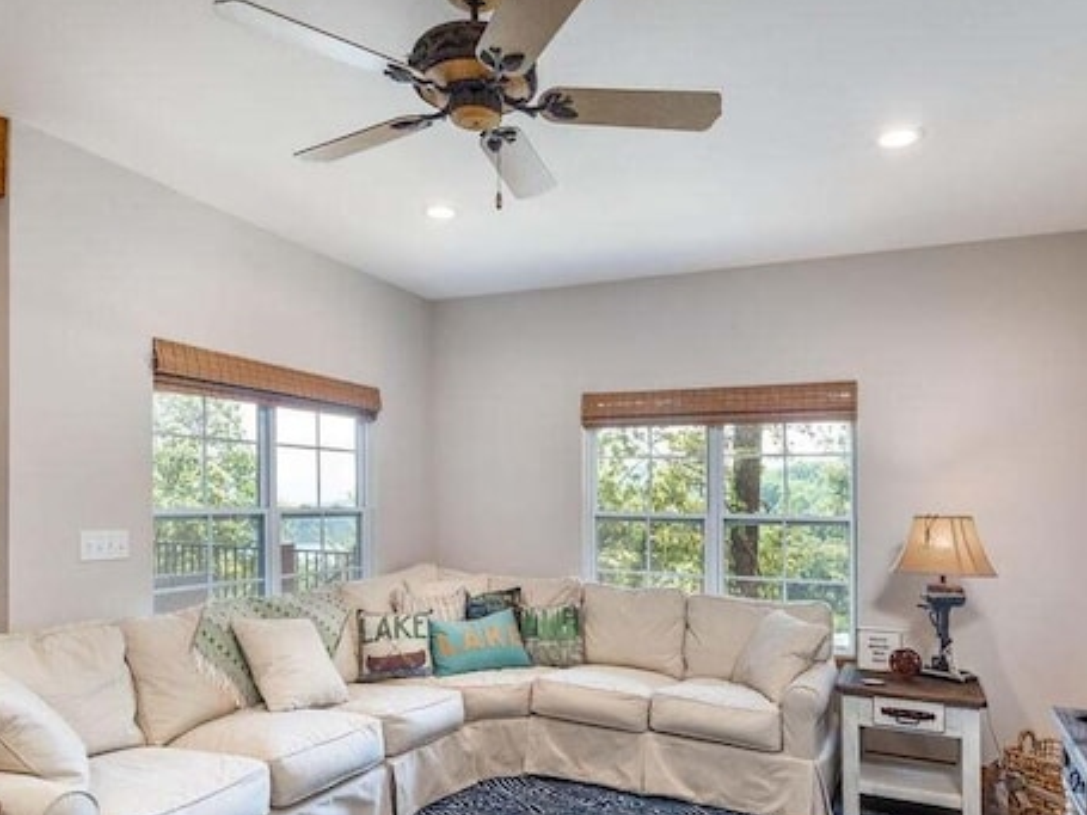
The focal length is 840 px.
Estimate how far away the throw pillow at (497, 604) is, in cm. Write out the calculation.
Edge pixels: (465, 603), (522, 602)
Actual size ≈ 31.0 cm
Size in pixels = √((522 - 465)² + (603 - 602)²) = 57 px
Depth = focal length × actual size / size in pixels = 840 × 31.0 / 57 = 456.8 cm
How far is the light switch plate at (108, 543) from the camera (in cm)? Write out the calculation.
Edge pixels: (79, 546), (130, 544)
Actual size ≈ 19.7 cm
Size in pixels = √((130 - 79)² + (546 - 544)²) = 51 px
Depth = focal length × actual size / size in pixels = 840 × 19.7 / 51 = 324.5 cm
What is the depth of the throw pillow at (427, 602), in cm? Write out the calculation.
Edge pixels: (394, 596), (466, 601)
Actual size ≈ 38.3 cm
Size in pixels = √((466 - 394)² + (601 - 596)²) = 72 px
Depth = focal length × actual size / size in pixels = 840 × 38.3 / 72 = 446.8 cm
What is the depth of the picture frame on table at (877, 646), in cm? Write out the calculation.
Edge pixels: (855, 646), (905, 646)
Actual size ≈ 24.4 cm
Size in pixels = 905 - 855 = 50 px
Depth = focal length × actual size / size in pixels = 840 × 24.4 / 50 = 409.9 cm
